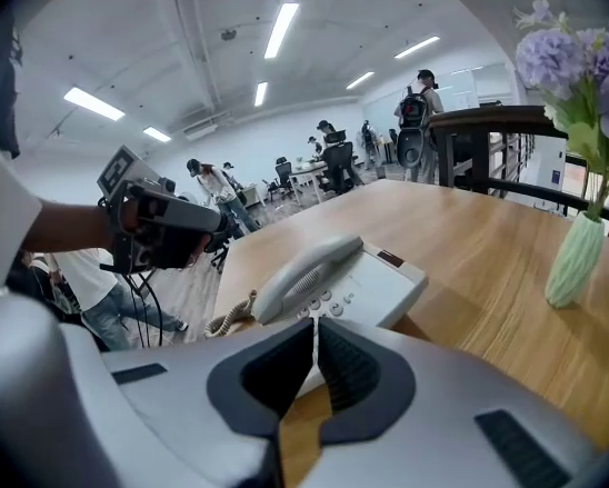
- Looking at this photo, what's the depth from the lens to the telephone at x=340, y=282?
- 8.6 inches
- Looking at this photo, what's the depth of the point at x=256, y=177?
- 183.3 inches
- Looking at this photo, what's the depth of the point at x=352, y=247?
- 9.6 inches
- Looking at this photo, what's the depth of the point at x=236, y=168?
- 174.9 inches
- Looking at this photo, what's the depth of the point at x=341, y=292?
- 8.1 inches
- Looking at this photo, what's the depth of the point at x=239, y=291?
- 14.7 inches
